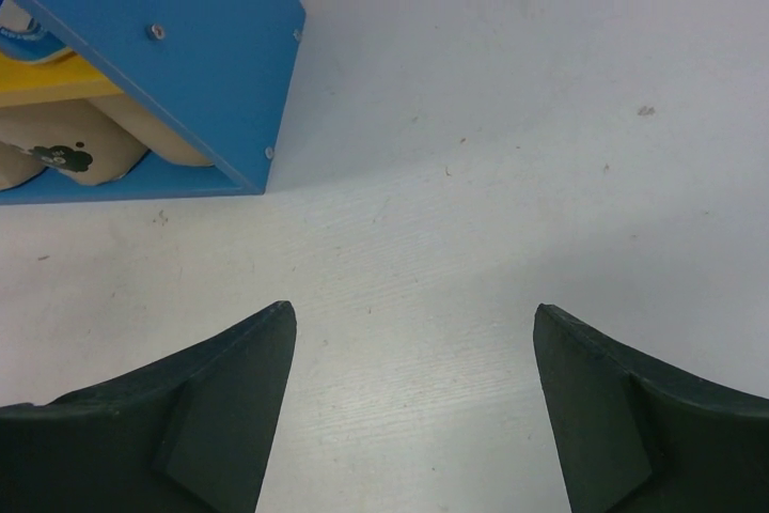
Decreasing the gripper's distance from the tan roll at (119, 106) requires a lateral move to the left.
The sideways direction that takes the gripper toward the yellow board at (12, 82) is left.
